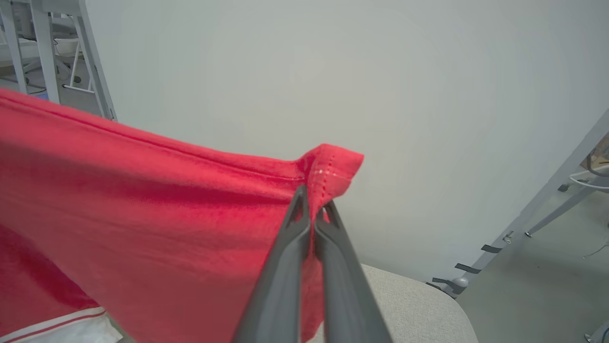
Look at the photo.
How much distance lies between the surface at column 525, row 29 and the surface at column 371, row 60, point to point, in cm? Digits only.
24.6
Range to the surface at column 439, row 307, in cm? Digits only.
45.5
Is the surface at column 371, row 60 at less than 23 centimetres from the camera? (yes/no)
no
